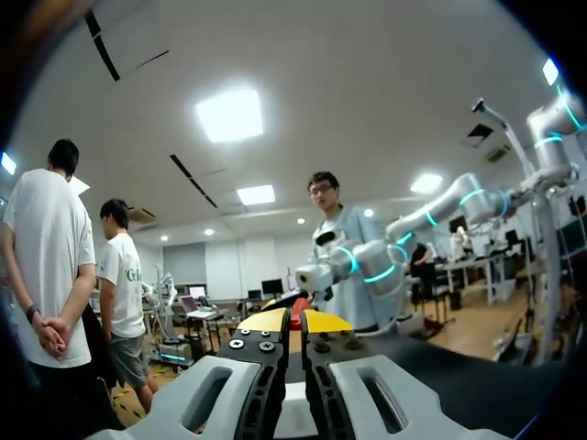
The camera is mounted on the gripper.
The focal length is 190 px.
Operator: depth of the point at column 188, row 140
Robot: Somewhere near 1.769 meters.
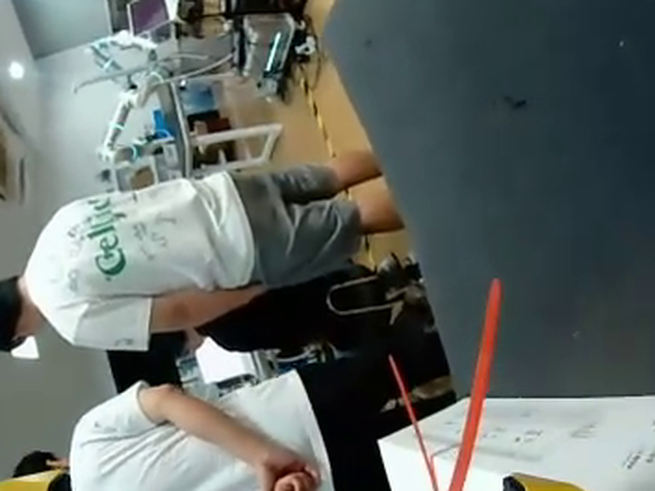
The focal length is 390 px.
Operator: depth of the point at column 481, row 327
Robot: Somewhere near 0.327 meters.
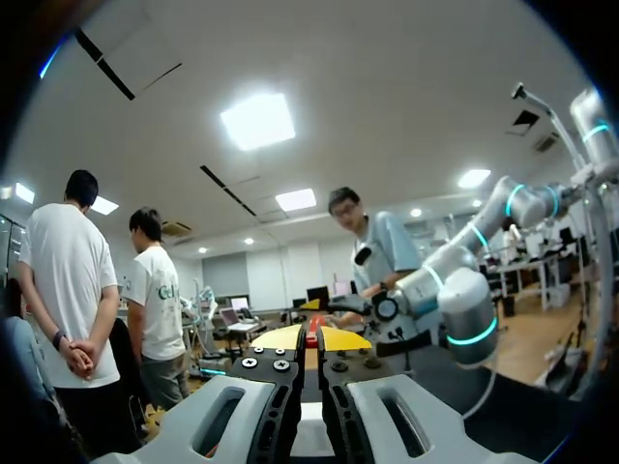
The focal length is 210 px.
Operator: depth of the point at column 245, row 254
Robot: Somewhere near 5.381 meters.
